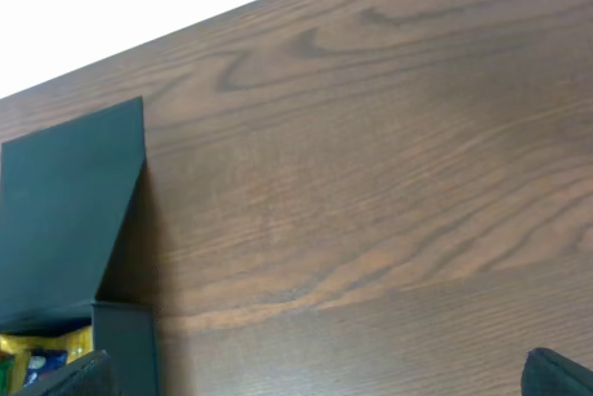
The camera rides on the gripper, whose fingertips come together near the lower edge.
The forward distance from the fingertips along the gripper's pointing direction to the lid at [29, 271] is 0.261 m.
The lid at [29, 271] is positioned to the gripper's left.
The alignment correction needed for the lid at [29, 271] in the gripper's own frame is 0.266 m to the left and 0.125 m down.
